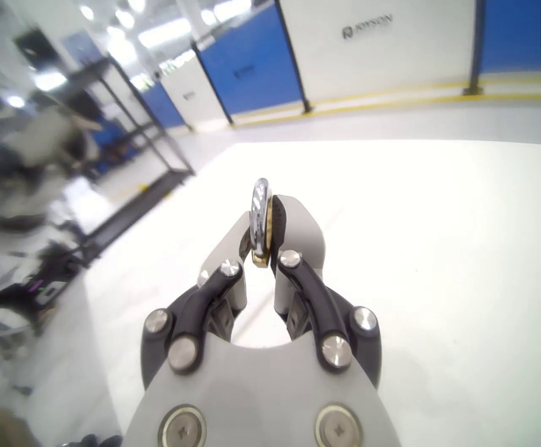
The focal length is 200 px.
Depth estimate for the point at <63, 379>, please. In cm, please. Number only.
30.0
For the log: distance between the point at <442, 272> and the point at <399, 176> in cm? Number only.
16.3
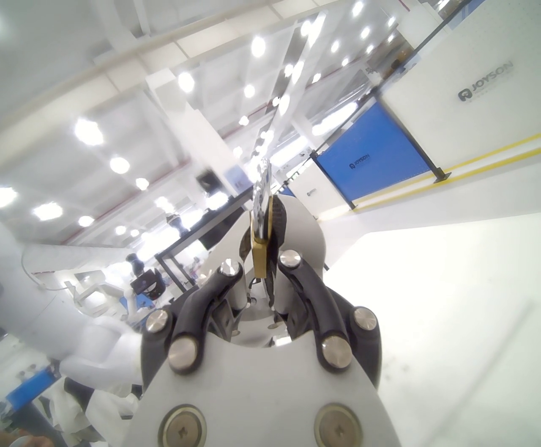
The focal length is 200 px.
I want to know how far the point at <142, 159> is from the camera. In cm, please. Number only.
383.1
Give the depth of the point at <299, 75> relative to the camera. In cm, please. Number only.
408.3
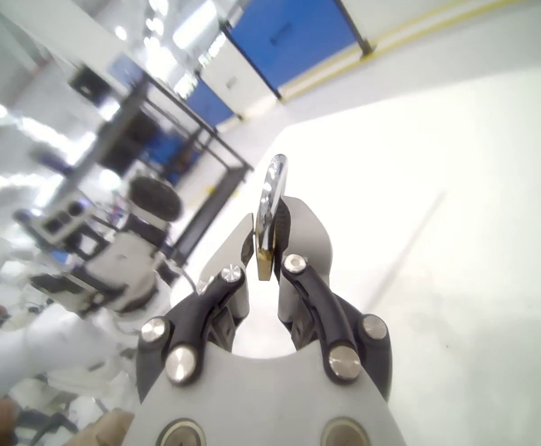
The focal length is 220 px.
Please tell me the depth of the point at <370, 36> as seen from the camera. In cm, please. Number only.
173.6
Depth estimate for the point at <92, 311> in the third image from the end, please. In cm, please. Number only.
38.7
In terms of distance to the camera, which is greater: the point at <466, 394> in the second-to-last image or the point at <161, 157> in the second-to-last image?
point at <161, 157> in the second-to-last image
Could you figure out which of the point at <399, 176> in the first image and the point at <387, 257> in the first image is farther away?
point at <399, 176> in the first image
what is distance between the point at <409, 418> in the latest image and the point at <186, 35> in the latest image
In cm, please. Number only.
465.4
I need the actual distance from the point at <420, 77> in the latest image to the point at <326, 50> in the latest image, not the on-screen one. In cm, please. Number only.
121.8
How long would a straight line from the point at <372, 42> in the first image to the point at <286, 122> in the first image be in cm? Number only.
105.8
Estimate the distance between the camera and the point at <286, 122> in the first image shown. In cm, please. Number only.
233.5
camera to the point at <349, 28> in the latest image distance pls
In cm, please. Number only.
174.5
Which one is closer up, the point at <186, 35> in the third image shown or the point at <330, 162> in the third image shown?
point at <330, 162> in the third image shown
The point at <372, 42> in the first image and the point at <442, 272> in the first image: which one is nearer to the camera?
point at <442, 272> in the first image
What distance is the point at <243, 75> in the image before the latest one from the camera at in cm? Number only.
359.5
